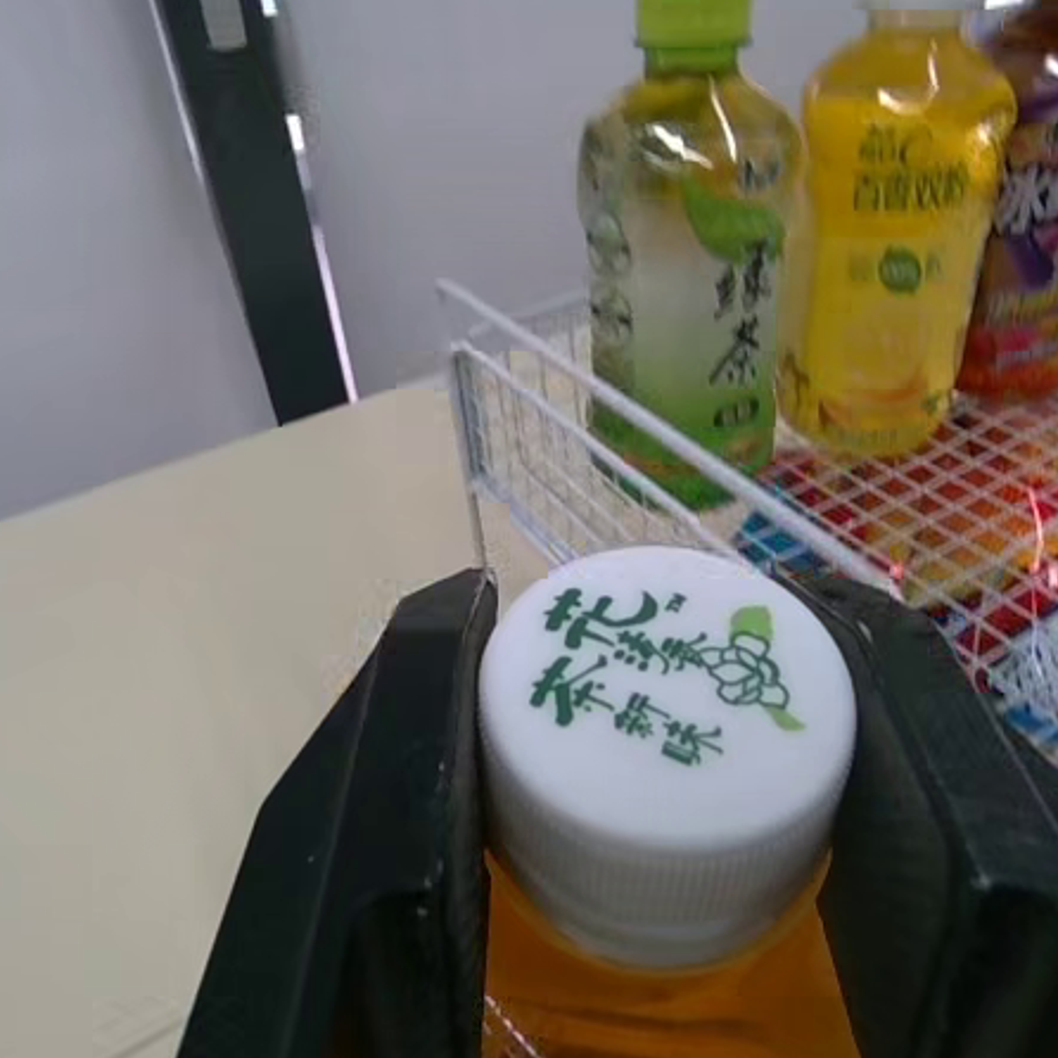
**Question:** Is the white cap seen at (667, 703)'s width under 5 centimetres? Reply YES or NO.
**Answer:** YES

